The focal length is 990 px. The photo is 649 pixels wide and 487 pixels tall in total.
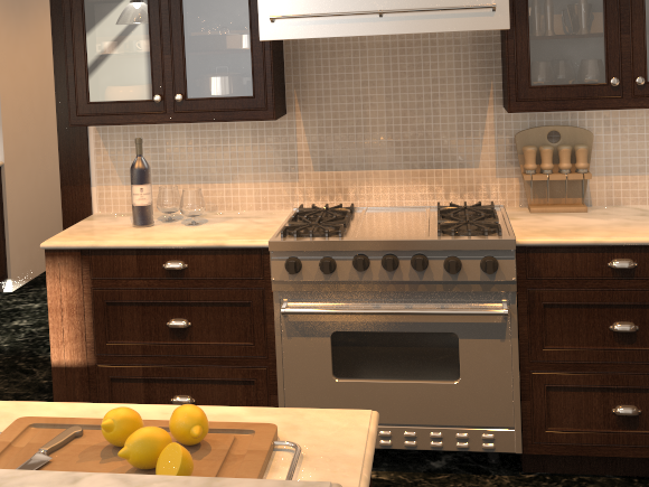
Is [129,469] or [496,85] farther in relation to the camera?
[496,85]

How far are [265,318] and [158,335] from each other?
17.5 inches

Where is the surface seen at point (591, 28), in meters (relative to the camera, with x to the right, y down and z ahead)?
(1.04, -0.83, 3.84)

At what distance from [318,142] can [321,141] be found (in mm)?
16

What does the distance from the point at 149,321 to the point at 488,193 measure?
153 cm

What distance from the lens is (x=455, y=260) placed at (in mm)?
3705

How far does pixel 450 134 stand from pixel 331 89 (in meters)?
0.55

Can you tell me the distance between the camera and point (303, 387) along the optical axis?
3.94 metres

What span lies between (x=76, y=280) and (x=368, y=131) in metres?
1.39

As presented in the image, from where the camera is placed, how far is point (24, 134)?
6.94 m

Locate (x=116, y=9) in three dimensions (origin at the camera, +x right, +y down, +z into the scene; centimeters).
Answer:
(-87, -98, 403)

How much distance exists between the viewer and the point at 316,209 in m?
4.25

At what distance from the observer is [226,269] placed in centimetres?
390

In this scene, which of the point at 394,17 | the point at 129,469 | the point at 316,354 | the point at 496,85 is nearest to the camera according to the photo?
the point at 129,469

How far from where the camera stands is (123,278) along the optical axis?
13.0ft

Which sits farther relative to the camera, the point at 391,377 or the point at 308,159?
the point at 308,159

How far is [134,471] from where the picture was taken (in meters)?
1.84

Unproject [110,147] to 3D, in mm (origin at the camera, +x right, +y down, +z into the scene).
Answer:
(-980, -433, 4467)

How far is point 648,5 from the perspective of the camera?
12.5 ft

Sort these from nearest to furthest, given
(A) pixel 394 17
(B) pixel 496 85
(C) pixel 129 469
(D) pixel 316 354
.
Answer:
(C) pixel 129 469 → (A) pixel 394 17 → (D) pixel 316 354 → (B) pixel 496 85

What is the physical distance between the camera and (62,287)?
157 inches

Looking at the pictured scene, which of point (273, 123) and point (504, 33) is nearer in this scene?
point (504, 33)

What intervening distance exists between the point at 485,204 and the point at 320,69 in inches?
35.9
